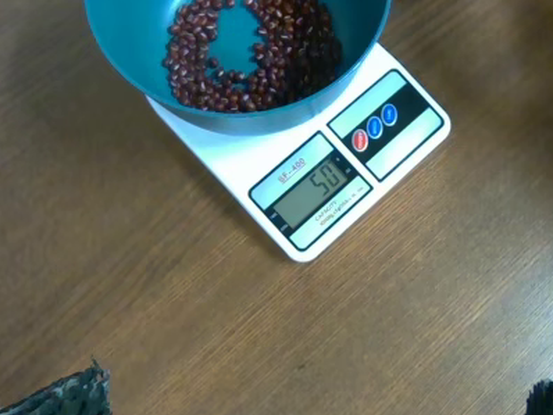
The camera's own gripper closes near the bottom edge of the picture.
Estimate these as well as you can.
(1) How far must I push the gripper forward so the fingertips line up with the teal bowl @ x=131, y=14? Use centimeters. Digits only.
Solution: 23.7
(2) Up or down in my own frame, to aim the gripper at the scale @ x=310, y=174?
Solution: down
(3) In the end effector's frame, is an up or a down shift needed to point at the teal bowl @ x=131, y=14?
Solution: up
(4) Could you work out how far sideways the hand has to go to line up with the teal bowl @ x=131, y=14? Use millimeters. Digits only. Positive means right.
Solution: -118
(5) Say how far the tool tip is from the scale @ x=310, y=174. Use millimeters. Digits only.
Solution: 231
